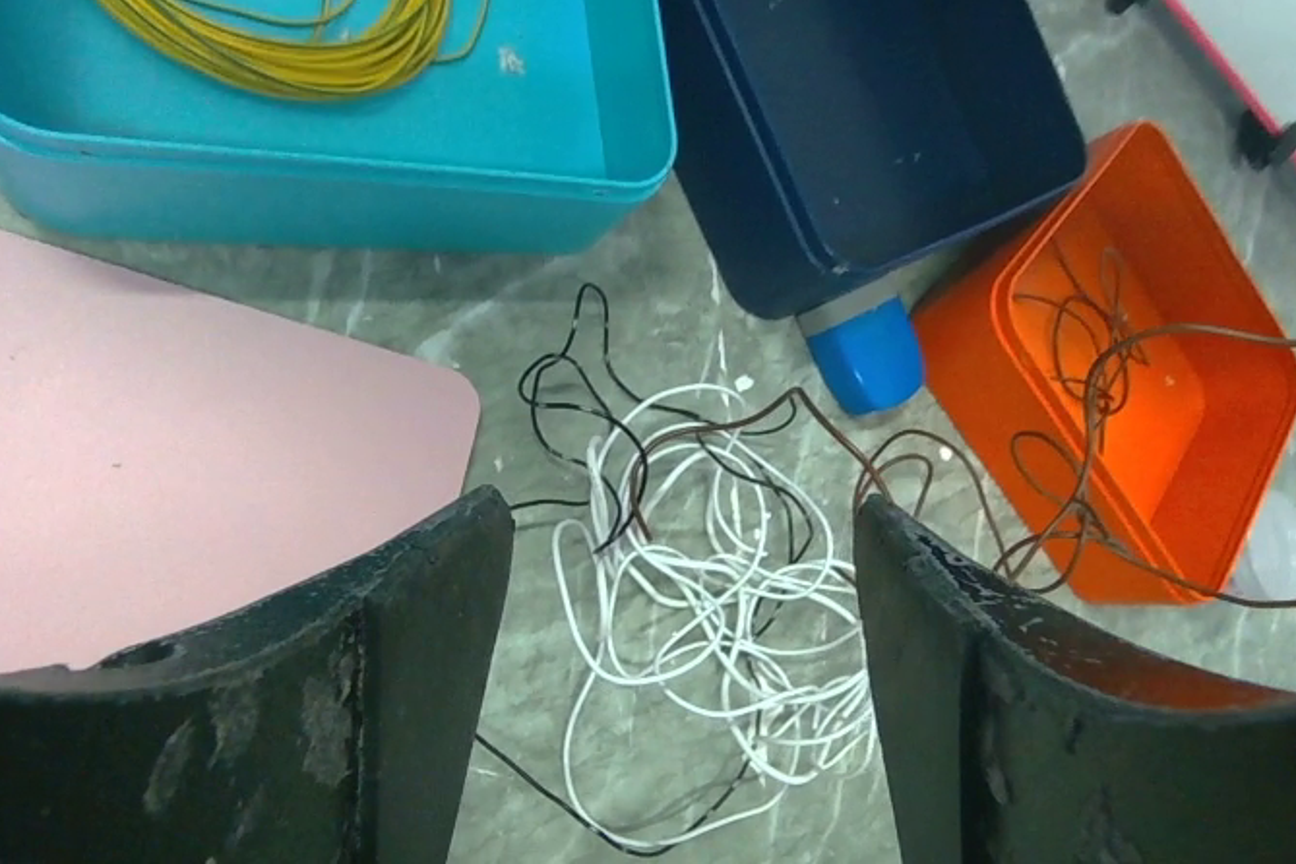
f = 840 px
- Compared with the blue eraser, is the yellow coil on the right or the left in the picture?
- left
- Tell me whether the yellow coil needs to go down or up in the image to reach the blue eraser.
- down
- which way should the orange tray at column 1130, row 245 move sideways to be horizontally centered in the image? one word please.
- left
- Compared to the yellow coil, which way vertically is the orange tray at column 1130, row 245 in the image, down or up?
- down
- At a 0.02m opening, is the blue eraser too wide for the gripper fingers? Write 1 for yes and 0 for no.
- 1
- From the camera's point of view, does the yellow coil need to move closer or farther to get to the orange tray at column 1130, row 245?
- farther
